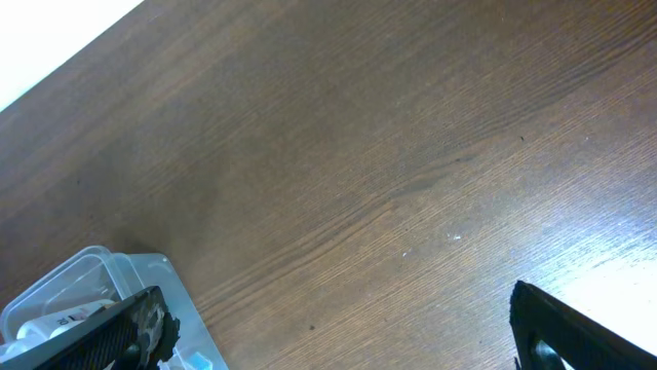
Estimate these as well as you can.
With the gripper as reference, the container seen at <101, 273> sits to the left.
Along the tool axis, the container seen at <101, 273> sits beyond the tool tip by 18.7 cm.
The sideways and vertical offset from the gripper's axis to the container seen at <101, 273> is 22.4 cm to the left and 14.6 cm down.
